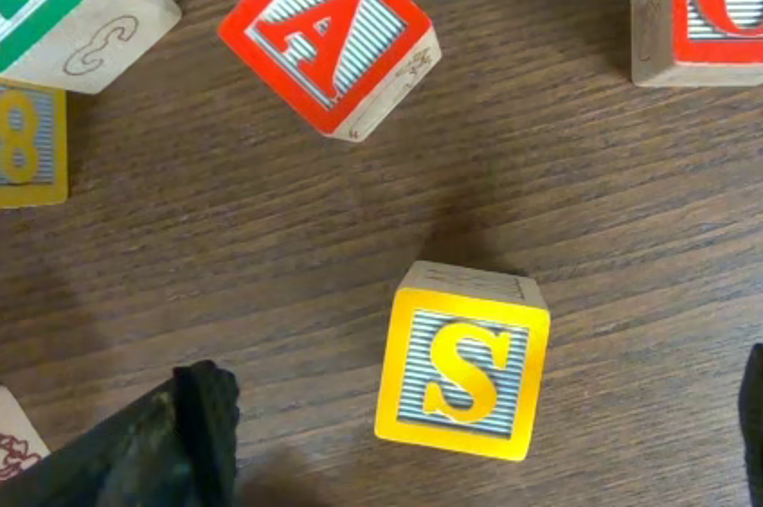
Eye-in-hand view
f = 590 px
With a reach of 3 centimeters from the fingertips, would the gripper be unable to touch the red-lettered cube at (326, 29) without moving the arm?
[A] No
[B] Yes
B
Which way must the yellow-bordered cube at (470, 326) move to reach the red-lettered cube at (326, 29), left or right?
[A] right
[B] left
B
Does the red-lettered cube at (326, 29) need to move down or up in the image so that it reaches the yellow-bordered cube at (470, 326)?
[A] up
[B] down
B
